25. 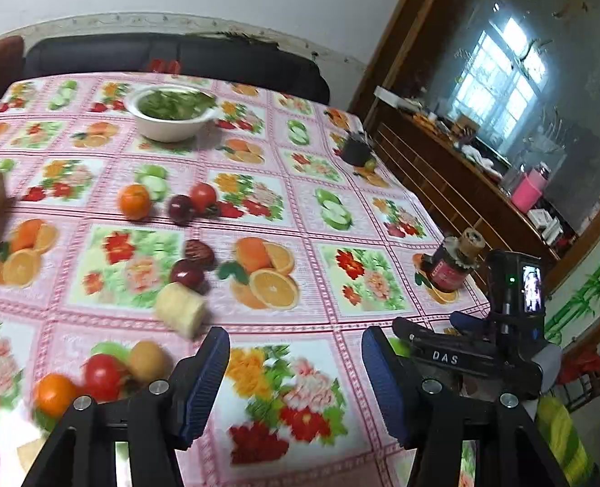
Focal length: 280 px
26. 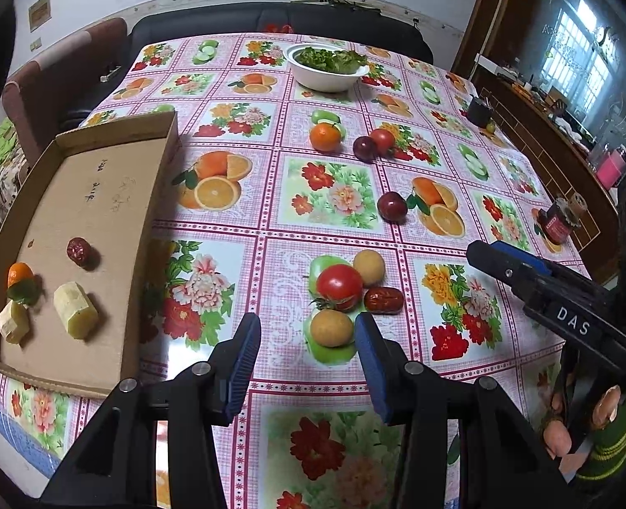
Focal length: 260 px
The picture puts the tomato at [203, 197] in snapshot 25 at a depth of 0.27 m.
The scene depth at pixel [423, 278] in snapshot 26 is 0.21 m.
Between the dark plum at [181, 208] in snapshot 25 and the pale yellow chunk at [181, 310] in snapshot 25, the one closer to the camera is the pale yellow chunk.
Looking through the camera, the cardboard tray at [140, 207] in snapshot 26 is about 0.20 m away.
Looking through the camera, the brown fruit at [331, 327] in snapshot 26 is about 0.16 m away.
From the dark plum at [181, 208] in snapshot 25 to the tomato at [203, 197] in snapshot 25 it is 0.03 m.
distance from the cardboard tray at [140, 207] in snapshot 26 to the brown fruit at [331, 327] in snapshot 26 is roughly 0.20 m
